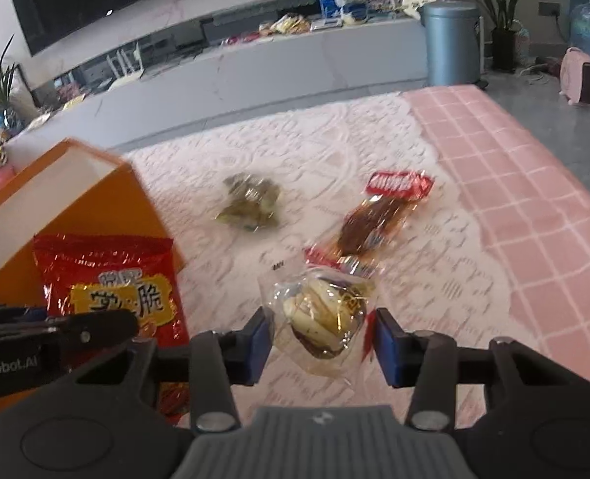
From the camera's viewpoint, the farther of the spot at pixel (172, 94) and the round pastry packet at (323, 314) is the spot at pixel (172, 94).
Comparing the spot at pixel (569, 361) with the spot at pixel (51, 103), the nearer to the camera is the spot at pixel (569, 361).
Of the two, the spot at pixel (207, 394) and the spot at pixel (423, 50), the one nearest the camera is the spot at pixel (207, 394).
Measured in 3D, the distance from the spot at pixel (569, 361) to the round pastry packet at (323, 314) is 7 inches.
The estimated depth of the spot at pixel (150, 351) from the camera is 3 inches.
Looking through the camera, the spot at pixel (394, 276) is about 10 inches away.
